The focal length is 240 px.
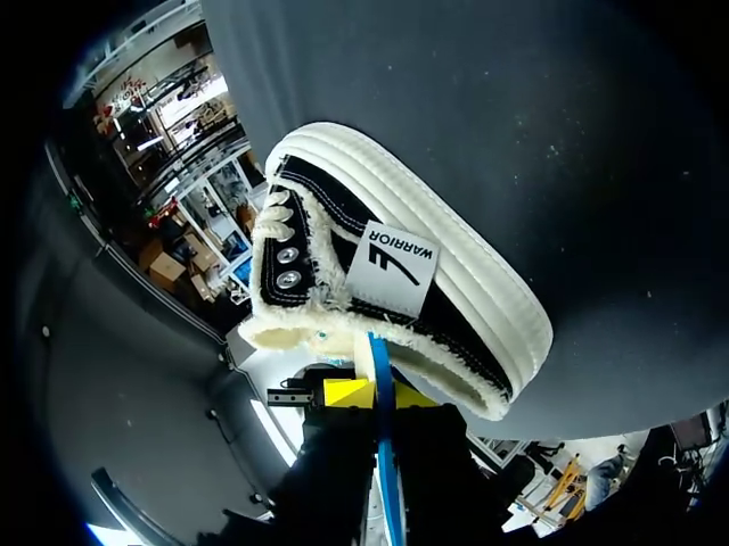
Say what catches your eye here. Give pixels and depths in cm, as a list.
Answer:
- black-and-cream shoe [400,263]: 10.0 cm

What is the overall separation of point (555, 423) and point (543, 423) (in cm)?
1.9

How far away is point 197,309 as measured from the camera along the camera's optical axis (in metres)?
2.78

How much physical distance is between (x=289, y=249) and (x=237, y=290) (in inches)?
130.34

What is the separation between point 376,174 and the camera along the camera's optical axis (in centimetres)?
11.4

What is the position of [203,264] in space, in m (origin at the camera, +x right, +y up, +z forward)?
(-2.049, 0.289, 2.220)

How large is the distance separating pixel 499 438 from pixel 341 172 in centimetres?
44.1

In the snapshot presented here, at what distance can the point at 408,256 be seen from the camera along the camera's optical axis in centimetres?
10.0

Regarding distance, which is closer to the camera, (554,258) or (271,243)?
(554,258)

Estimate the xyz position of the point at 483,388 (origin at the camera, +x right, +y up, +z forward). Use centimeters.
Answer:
(4.7, -4.5, 9.4)

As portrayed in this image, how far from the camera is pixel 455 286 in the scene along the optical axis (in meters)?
0.10

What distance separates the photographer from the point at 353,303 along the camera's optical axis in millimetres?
102

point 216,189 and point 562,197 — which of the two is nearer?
point 562,197

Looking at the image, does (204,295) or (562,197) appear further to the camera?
(204,295)

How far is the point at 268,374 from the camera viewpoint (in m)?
3.27

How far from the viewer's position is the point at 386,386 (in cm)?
9.2

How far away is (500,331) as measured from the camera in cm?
9.3

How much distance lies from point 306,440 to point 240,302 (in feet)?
11.72
